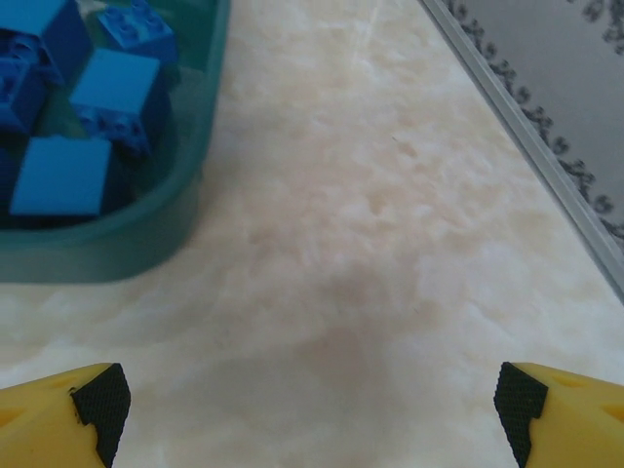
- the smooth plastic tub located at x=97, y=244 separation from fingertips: 0.084m
